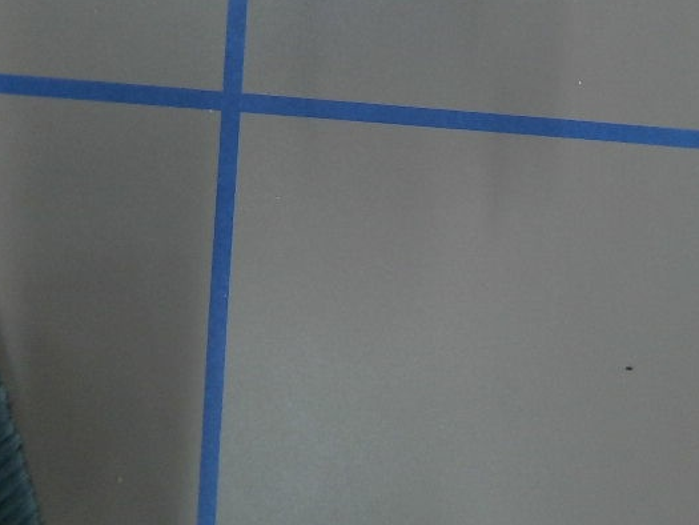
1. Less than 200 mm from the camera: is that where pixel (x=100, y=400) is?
no
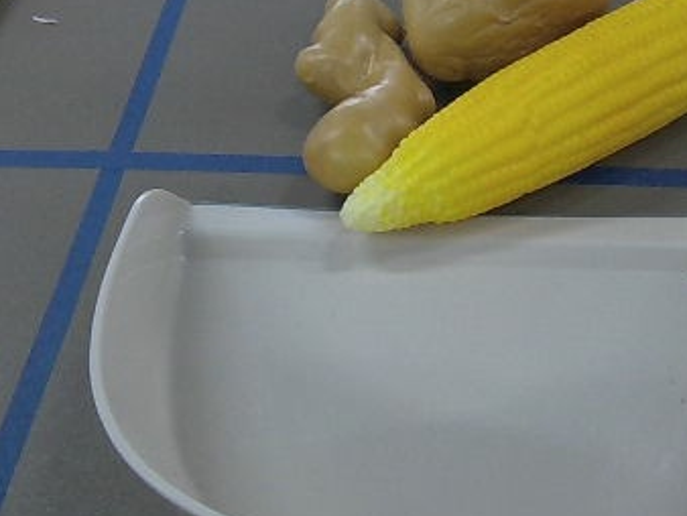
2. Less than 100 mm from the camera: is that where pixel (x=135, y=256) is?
no
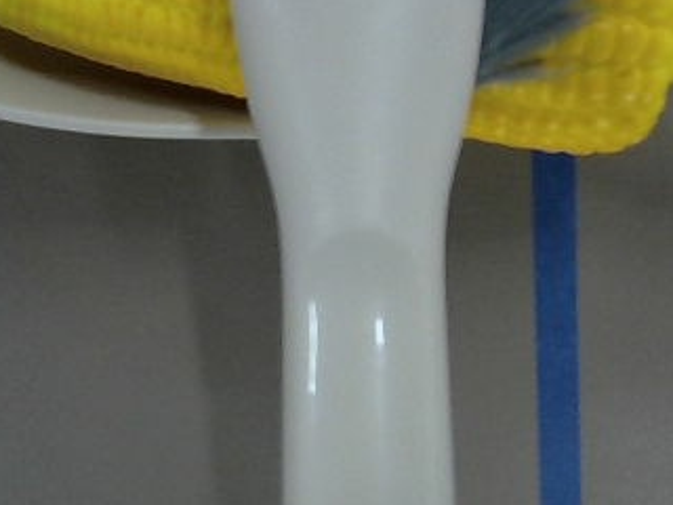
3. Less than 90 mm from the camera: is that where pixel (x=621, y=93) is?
no
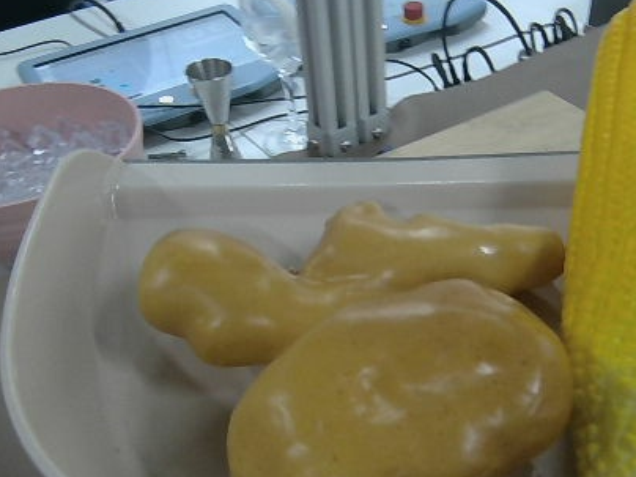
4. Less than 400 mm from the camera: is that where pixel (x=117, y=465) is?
yes
